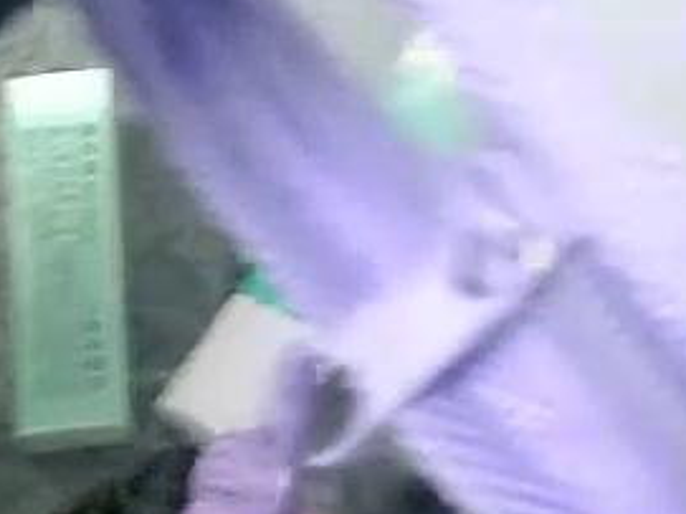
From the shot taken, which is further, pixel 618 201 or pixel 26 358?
pixel 26 358

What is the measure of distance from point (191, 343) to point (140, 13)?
0.305 feet

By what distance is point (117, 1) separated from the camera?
0.358ft

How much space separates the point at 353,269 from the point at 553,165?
1.9 centimetres

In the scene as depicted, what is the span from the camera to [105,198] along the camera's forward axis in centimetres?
18.6

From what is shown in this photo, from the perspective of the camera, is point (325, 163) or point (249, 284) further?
point (249, 284)

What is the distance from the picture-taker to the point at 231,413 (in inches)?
6.74

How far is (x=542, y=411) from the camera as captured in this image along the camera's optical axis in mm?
93

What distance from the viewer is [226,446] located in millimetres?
126

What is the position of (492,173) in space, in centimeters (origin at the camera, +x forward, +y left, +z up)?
(9.3, -1.2, 0.7)

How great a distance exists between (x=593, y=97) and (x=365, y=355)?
0.028 meters

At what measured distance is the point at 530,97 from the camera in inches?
3.54

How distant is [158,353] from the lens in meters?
0.192

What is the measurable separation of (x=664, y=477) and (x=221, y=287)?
116 mm

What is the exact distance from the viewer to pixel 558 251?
0.091 meters

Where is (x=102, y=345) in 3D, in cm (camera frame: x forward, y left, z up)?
(17.5, 3.7, -1.4)

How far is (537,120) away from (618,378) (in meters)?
0.022

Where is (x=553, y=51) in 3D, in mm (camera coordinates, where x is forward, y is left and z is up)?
(91, -16, 16)

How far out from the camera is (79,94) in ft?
0.634
